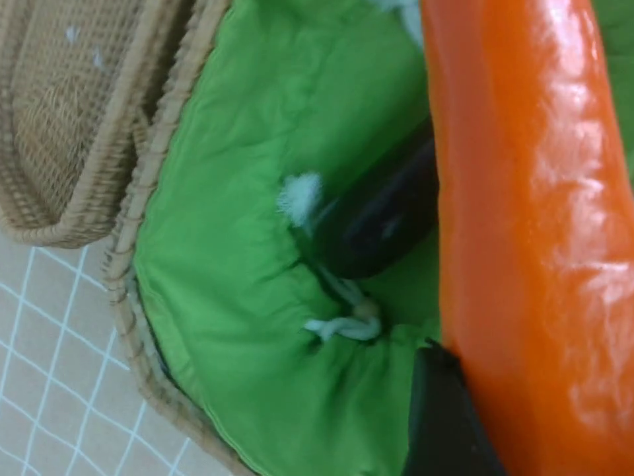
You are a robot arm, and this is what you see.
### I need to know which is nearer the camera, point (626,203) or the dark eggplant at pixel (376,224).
Point (626,203)

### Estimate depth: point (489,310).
9.9 centimeters

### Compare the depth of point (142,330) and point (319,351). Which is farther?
Point (319,351)

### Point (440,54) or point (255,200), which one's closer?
Point (440,54)

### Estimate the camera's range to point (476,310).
10.1 centimeters

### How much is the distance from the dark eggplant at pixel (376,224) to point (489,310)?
17.0 centimeters

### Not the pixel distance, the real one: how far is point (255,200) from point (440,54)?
19.0 centimeters

